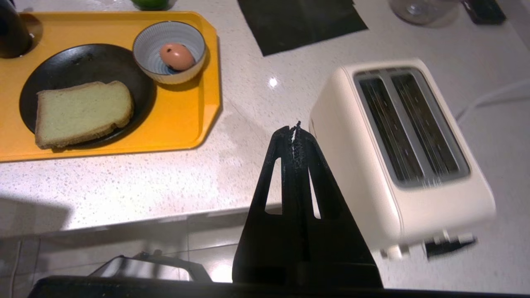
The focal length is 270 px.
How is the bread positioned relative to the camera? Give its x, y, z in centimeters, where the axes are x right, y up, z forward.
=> -28.2, 5.9, 40.9
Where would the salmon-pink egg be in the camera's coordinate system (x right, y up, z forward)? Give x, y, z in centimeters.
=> -14.6, 15.7, 44.0
